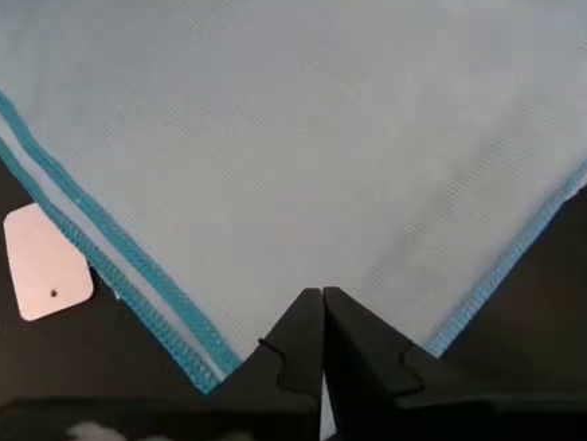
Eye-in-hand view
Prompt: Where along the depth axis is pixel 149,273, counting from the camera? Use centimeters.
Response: Maybe 17.4 cm.

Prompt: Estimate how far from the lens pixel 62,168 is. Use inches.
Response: That's 7.5 in.

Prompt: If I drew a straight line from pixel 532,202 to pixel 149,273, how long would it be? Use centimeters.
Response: I get 14.8 cm.

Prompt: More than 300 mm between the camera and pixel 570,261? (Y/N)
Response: N

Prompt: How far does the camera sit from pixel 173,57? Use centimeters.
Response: Pixel 173,57 sits about 19.2 cm away.

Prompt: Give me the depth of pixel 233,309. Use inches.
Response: Maybe 6.6 in.

